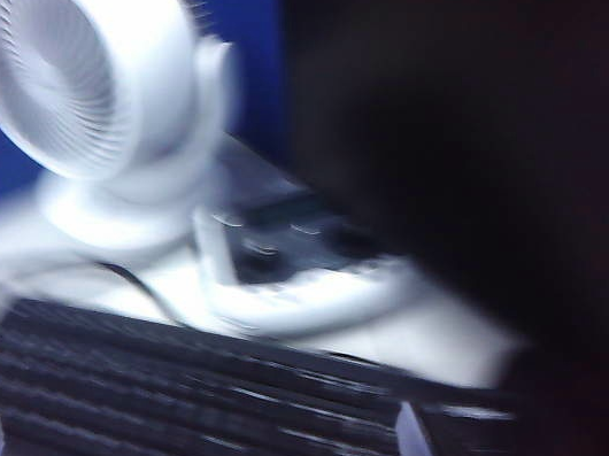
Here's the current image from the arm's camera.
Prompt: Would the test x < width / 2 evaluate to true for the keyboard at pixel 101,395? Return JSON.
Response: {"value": "yes"}

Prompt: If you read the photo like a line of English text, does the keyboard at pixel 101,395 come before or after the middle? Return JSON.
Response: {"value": "before"}

